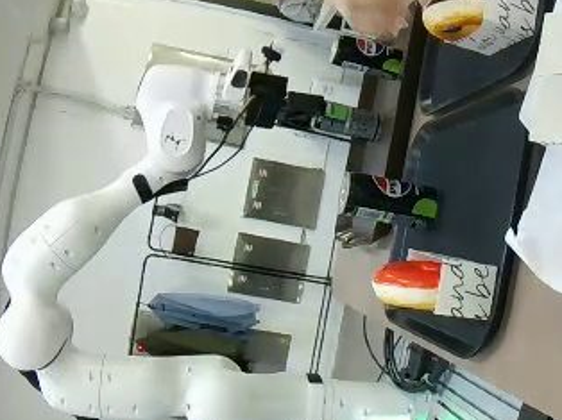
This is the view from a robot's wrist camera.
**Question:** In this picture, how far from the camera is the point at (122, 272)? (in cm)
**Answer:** 171.5

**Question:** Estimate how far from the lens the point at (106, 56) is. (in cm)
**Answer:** 207.9

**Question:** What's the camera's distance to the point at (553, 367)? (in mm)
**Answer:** 402

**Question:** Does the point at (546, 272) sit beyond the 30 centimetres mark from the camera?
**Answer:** Yep.

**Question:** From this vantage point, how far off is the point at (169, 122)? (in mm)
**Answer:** 994

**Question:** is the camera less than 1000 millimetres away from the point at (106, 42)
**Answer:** Nope.

